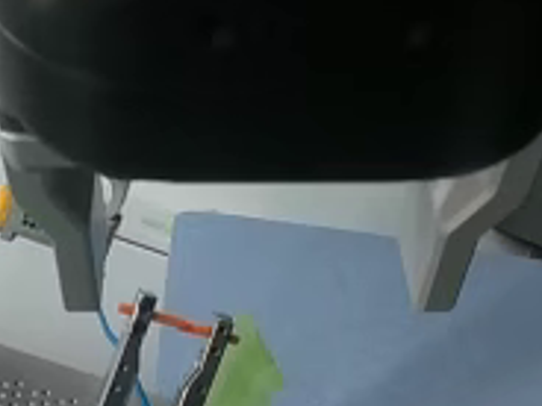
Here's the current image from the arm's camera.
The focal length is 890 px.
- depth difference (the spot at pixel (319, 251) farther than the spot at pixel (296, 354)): 16.8 cm
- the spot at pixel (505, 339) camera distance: 107.6 cm
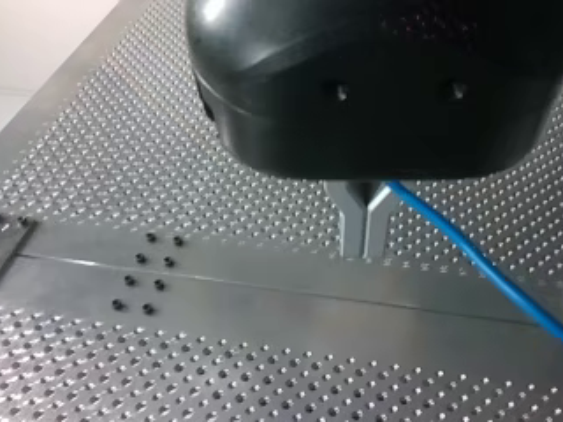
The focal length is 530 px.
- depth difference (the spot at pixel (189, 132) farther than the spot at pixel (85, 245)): 14.3 cm
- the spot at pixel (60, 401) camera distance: 46.1 cm
